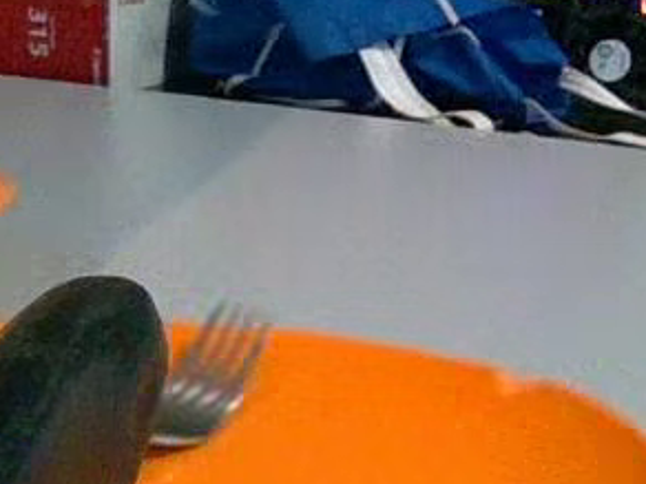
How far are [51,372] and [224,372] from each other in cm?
20.0

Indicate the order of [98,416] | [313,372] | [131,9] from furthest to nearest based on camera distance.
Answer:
[131,9]
[313,372]
[98,416]

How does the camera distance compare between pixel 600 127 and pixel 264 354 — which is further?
pixel 600 127

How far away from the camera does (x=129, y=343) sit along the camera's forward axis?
0.295 feet

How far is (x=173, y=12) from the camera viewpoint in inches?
36.44

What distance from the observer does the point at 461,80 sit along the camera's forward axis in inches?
33.84

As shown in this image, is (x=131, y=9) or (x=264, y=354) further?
(x=131, y=9)

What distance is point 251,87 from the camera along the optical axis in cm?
88.2

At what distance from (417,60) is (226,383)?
0.64 meters

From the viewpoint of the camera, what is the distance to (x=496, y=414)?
26.5 centimetres

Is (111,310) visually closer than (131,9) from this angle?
Yes

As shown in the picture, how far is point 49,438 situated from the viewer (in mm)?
69

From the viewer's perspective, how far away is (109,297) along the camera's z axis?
0.297 ft

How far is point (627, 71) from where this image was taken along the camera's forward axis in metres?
0.97

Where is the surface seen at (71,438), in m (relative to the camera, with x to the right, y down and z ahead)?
(-0.020, 0.016, 0.073)

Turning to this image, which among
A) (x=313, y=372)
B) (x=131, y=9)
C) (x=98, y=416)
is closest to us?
(x=98, y=416)

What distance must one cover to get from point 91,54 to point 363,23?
0.25 m

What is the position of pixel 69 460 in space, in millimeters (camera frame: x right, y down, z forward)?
(-20, 17, 73)

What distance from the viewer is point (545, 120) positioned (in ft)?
2.77

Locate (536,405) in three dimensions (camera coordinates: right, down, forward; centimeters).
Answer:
(6.4, 4.9, 26.4)

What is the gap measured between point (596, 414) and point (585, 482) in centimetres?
2.6

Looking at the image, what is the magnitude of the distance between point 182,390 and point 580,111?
0.70 meters

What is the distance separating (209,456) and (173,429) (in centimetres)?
1.2
